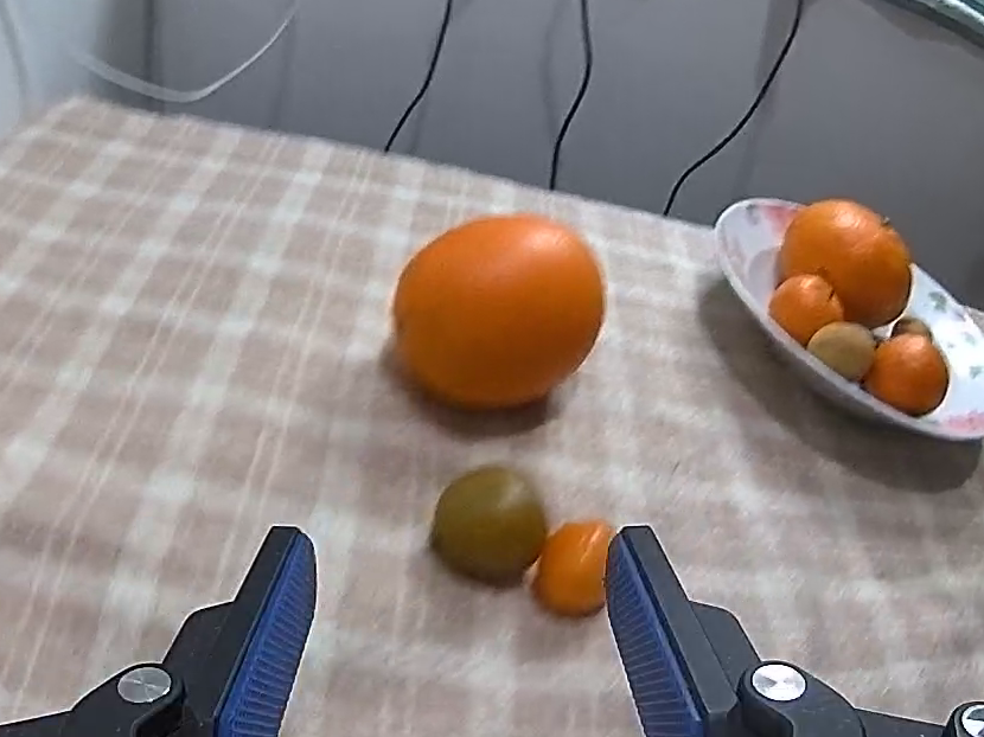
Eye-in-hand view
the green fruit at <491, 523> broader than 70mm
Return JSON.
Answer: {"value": false}
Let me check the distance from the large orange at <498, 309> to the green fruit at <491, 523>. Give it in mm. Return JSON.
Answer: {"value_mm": 66}
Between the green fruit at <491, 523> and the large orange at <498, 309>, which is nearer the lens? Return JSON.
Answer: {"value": "green fruit"}
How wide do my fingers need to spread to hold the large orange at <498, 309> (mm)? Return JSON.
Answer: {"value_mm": 70}
